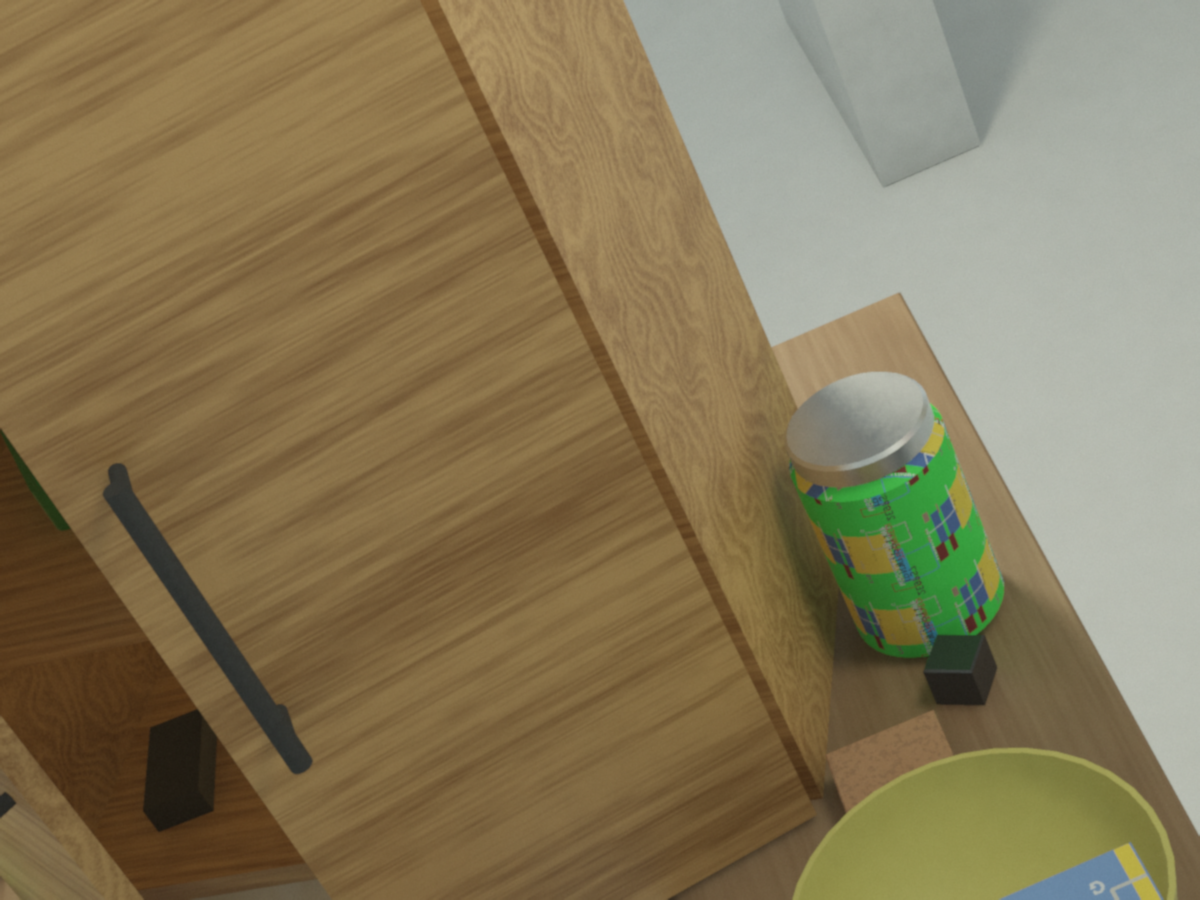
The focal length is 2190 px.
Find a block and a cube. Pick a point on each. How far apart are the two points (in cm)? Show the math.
Block: at (180, 771), depth ≈ 130.0 cm
Cube: at (960, 670), depth ≈ 112.8 cm
Offset across the image ≈ 44.2 cm
Depth offset = 130.0 - 112.8 = 17.2 cm
Total distance = sqrt(offset across the image^2 + depth offset^2) = sqrt(44.2^2 + 17.2^2) = 47.4 cm
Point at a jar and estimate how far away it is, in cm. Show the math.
Pixel: (893, 512)
Opposite edges: (837, 381), (948, 634)
Size in the image = sqrt((948 - 837)^2 + (634 - 381)^2) = 276 px
Physical size ≈ 14.7 cm
Depth = focal length * physical size / size in the image = 2190 * 14.7 / 276 = 116.6 cm
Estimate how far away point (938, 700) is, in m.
1.149
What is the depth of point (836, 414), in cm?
114.0
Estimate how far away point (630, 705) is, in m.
1.049
